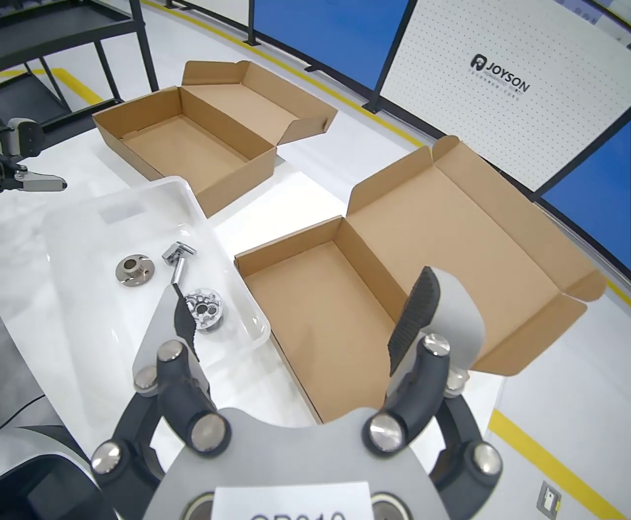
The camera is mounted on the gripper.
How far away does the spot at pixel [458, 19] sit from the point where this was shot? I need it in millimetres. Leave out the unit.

1160

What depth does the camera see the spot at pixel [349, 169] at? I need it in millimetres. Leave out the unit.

1403

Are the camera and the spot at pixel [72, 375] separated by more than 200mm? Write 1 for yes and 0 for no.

1

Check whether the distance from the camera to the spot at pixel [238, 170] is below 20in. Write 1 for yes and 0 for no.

1

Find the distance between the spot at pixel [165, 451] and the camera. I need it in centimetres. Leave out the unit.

25.8

